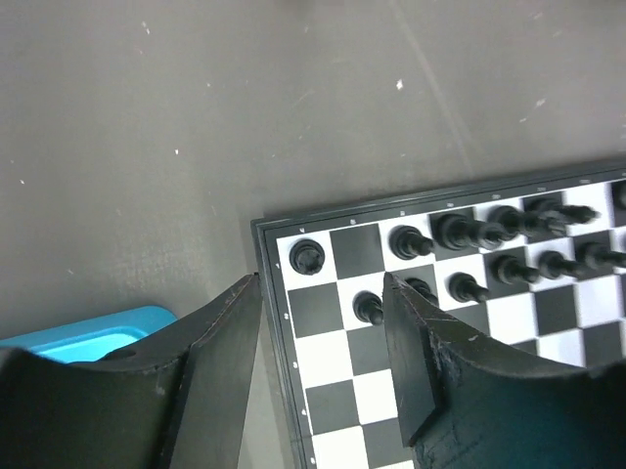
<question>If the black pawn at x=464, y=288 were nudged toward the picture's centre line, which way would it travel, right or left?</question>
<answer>Left.</answer>
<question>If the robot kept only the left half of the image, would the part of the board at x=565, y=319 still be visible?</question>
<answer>No.</answer>
